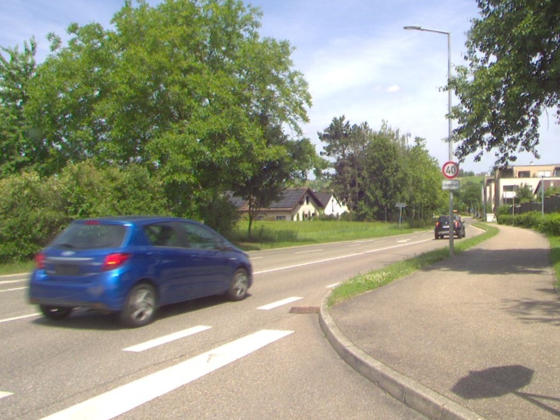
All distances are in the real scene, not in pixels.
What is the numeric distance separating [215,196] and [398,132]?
5132 cm

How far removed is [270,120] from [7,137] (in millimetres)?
11873

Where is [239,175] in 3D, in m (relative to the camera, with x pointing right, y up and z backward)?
(-1.83, 1.61, -25.91)

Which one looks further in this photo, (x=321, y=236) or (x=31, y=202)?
(x=321, y=236)

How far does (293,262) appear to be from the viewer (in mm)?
17856

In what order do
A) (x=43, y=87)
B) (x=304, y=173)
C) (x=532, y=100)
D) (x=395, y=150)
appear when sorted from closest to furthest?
1. (x=532, y=100)
2. (x=43, y=87)
3. (x=304, y=173)
4. (x=395, y=150)

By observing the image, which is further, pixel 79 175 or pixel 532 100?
pixel 79 175

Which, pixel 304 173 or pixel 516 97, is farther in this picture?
pixel 304 173

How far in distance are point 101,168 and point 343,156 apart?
46306mm

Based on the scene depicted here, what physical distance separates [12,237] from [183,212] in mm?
7672

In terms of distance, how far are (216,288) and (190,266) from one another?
31.5 inches

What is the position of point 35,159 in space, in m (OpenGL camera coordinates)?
(-11.41, 2.32, -27.11)

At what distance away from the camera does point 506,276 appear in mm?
11032

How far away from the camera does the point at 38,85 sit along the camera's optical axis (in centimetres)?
2486

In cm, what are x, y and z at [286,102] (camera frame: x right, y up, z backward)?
(44, 538, -2767)

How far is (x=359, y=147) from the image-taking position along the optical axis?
7322cm

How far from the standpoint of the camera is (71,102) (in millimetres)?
22706

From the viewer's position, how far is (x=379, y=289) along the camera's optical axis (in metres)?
9.79

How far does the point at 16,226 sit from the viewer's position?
16.4 m

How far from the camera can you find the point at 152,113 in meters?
28.4

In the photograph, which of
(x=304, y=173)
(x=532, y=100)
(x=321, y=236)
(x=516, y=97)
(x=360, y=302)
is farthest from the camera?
(x=321, y=236)

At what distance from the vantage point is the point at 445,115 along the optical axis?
12.2 metres

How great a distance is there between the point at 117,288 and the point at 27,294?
1.02m
